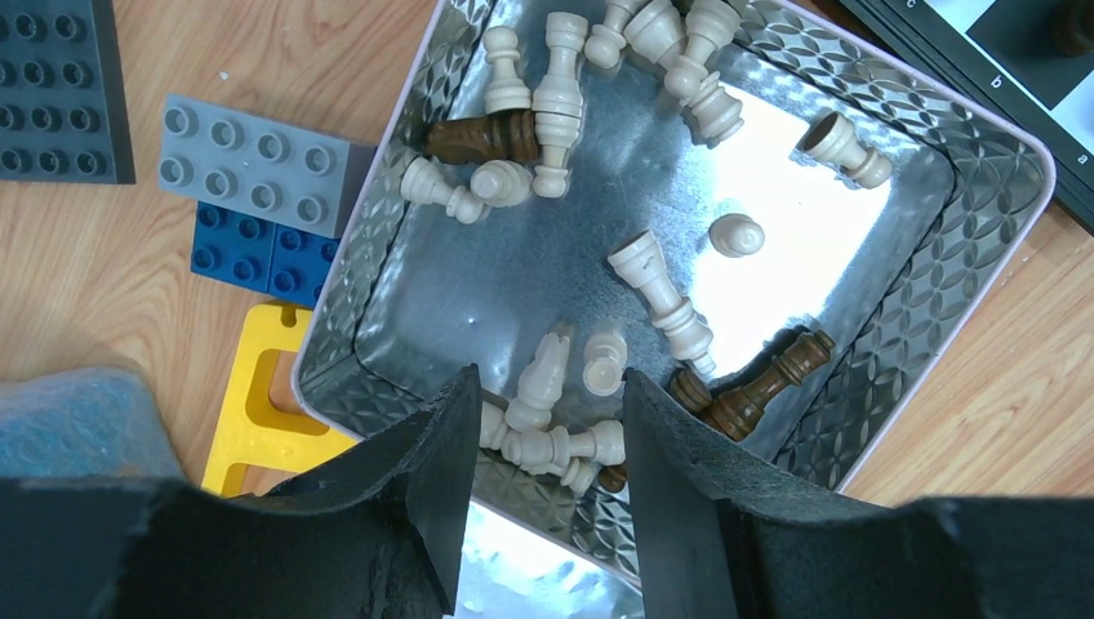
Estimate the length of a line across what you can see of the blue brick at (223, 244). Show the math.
Actual span ≈ 3.1 cm
Edge pixels: (195, 236), (272, 258)
Apparent span = sqrt((272 - 195)^2 + (258 - 236)^2) = 80 px
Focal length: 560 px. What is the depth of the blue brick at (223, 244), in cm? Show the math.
Depth = focal length * actual span / apparent span = 560 * 3.1 / 80 = 21.7 cm
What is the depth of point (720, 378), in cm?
21.3
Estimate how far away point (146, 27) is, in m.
0.212
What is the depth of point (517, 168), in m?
0.192
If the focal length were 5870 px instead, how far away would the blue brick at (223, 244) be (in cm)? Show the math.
Depth = focal length * actual span / apparent span = 5870 * 3.1 / 80 = 227.5 cm
